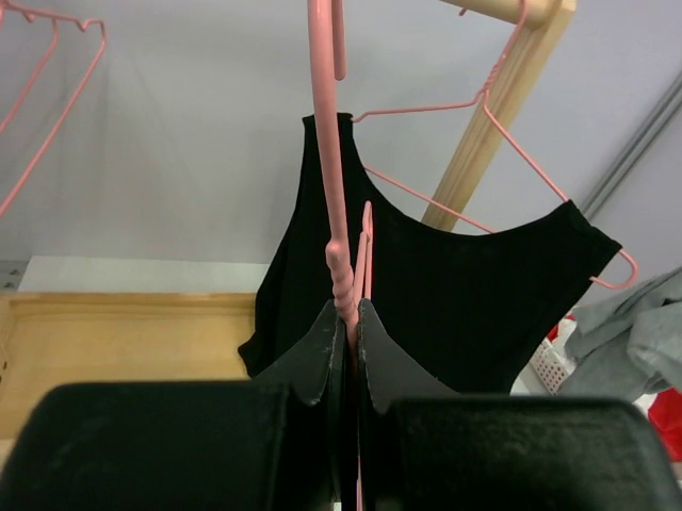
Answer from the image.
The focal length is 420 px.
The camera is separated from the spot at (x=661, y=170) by 0.83 m.
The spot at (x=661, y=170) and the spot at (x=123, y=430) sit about 1.05 m from each other.
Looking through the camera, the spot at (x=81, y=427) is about 0.03 m away.
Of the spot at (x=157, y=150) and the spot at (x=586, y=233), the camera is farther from the spot at (x=157, y=150).
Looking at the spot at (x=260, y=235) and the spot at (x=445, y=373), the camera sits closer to the spot at (x=445, y=373).
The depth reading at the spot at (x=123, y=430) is 0.03 m.
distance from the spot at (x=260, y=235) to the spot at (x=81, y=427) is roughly 0.78 m
